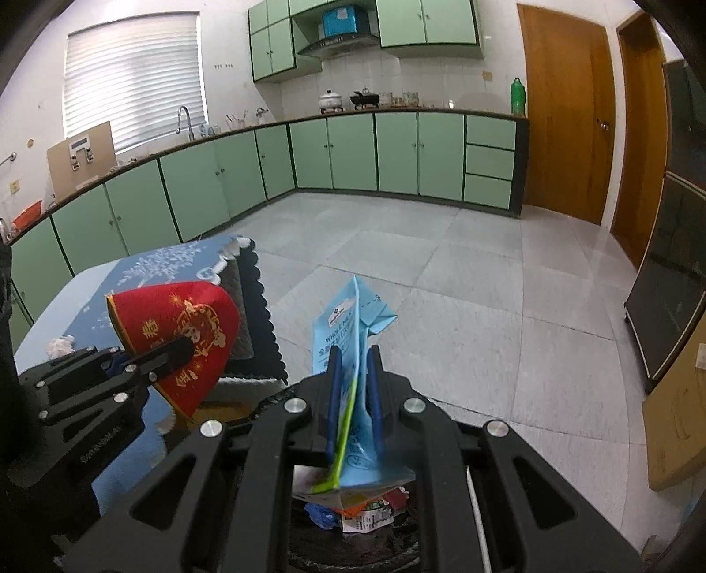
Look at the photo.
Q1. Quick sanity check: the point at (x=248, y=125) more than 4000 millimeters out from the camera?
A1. No.

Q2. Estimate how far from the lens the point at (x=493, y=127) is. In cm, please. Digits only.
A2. 142.8

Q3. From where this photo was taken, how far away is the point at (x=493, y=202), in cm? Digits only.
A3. 174.9

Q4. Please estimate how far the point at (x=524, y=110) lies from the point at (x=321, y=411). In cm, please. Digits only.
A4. 228.7

